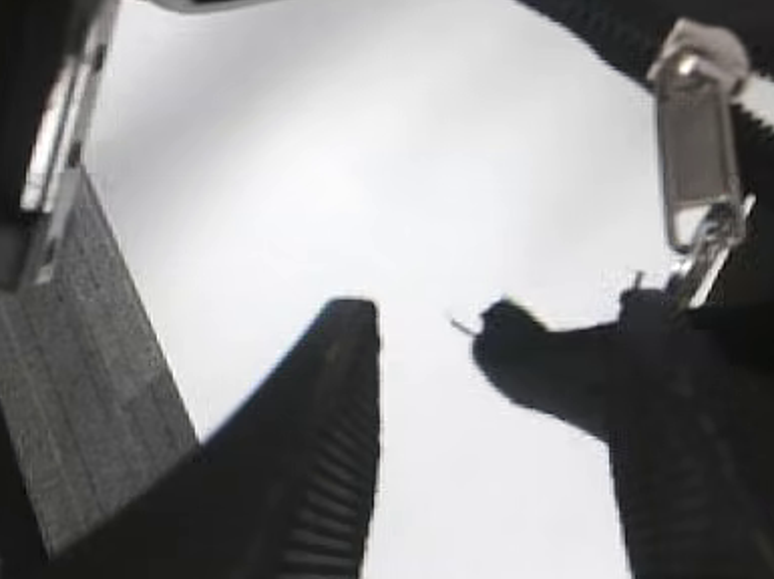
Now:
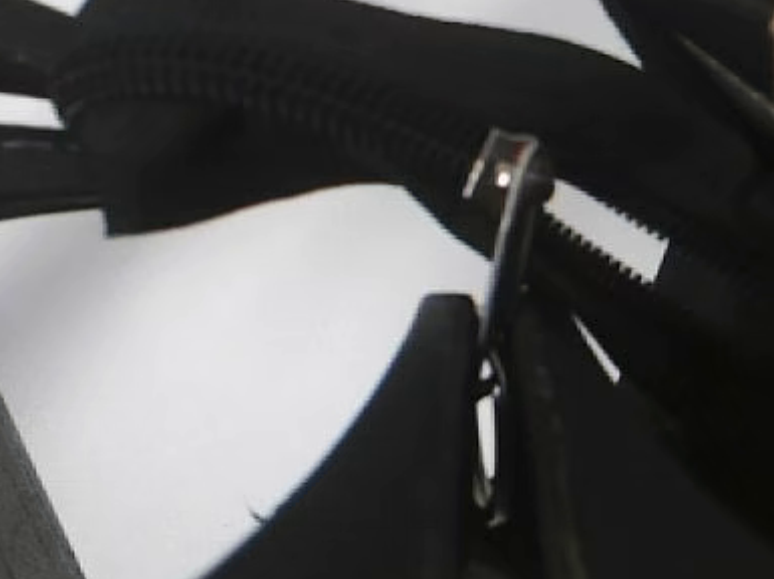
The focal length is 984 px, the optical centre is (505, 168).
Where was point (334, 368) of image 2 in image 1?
[431, 240]
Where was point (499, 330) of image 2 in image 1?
on the gripper
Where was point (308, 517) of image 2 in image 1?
on the gripper
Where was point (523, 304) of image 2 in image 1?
on the gripper
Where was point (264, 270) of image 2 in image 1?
[369, 141]
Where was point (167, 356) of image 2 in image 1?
[270, 214]
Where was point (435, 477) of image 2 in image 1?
on the gripper
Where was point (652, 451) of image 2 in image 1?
on the gripper
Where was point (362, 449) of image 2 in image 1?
on the gripper
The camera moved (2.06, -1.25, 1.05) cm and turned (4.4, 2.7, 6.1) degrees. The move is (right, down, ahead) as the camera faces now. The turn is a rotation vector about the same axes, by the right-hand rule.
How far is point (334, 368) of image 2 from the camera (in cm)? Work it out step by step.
Match in image 1: (431, 240)
Lens distortion: small
With the camera's turn undone = (431, 240) rotated by (-4.4, -2.7, -6.1) degrees = (396, 327)
Disparity in x = 396 - 334 = 62 px
Pixels from centre = 396 - 505 = -109 px
Depth = (focal length * move right - pixels from centre * move ahead) / disparity = (984 * 2.06 - (-109) * 1.05) / 62 = (2027.04 - (-114.45)) / 62 = 2141.49 / 62 = 34.5 cm
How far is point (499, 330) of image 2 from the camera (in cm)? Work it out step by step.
Match in image 1: it moves with the camera, so can't triangulate
Depth ≈ 10.9 cm
